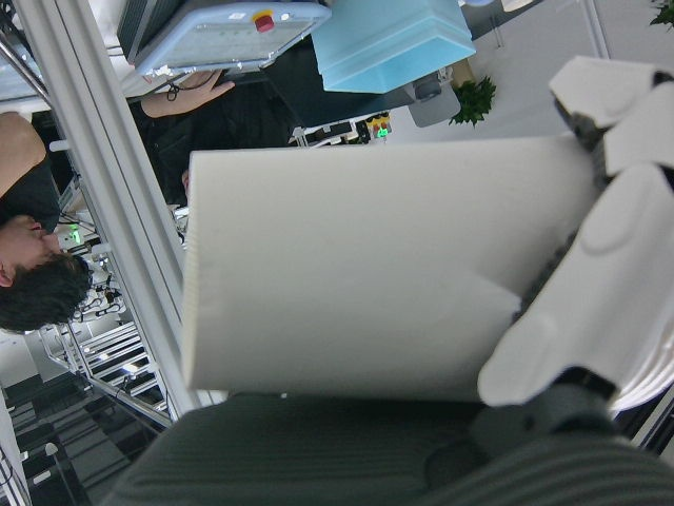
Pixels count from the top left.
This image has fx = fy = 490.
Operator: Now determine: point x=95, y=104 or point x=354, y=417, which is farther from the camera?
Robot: I'd go with point x=95, y=104.
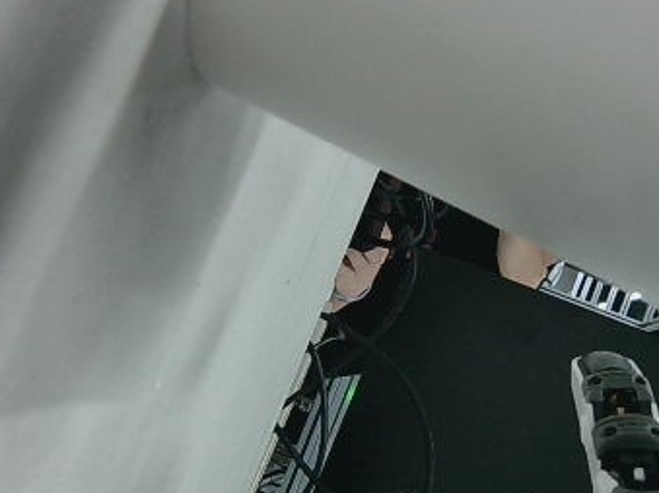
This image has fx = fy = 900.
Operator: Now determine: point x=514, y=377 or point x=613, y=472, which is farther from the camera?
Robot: I'd go with point x=514, y=377.
